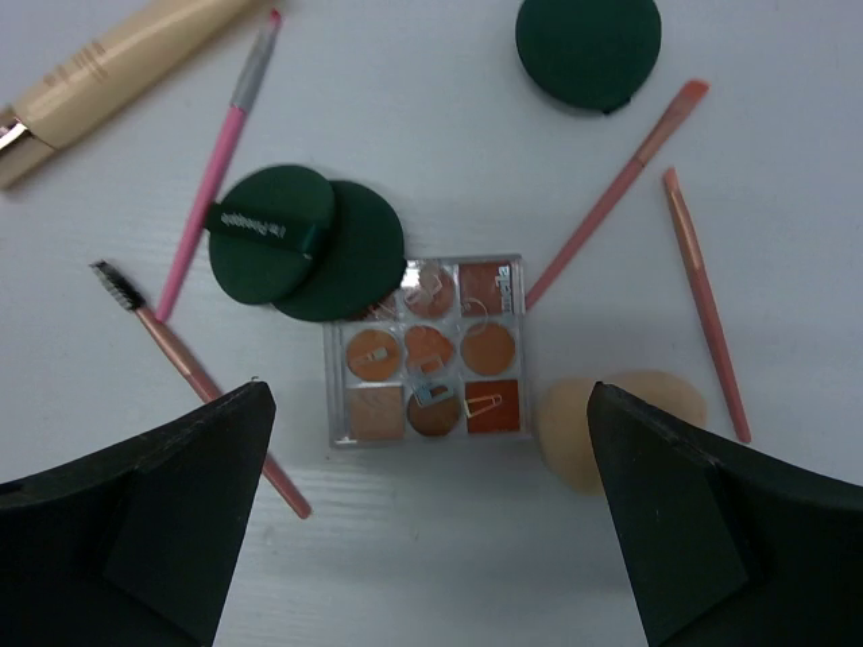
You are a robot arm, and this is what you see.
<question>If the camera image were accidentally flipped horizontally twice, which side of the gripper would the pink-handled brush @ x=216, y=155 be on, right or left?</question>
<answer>left</answer>
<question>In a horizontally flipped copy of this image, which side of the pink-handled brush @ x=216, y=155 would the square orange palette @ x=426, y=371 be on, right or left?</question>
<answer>left</answer>
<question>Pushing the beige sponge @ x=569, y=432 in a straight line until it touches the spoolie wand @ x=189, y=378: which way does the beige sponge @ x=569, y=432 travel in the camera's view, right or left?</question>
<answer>left</answer>
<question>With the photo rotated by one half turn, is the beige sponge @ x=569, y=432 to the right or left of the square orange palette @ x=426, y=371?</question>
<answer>left</answer>
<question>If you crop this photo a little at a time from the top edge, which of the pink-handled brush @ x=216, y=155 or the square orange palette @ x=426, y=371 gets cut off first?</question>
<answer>the pink-handled brush</answer>
